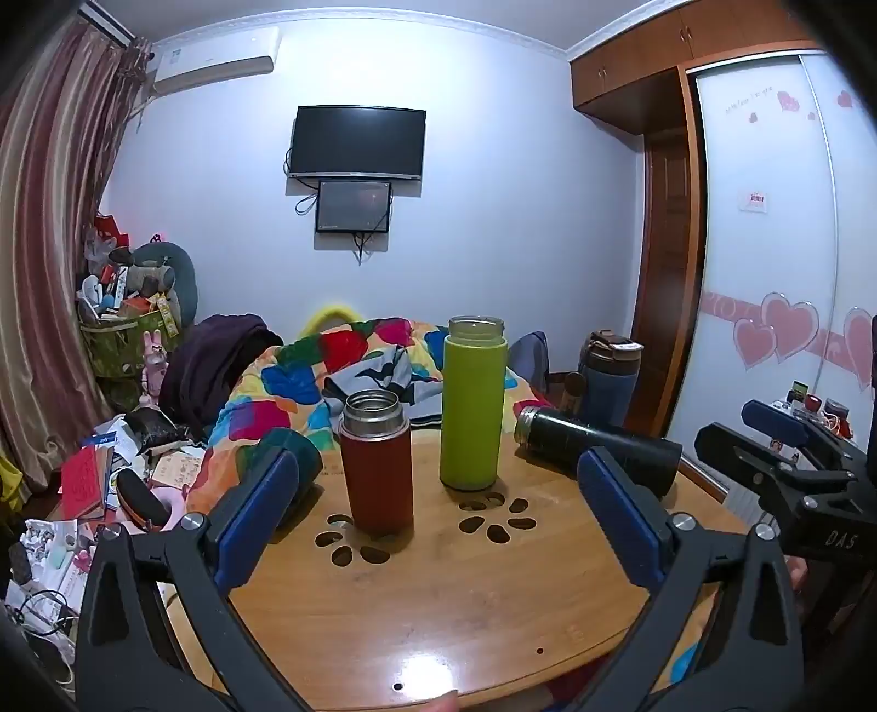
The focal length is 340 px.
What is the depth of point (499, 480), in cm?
36.5
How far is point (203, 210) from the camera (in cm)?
146.1
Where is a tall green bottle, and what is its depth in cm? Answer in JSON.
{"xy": [476, 349], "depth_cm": 30.2}
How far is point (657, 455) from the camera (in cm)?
30.2
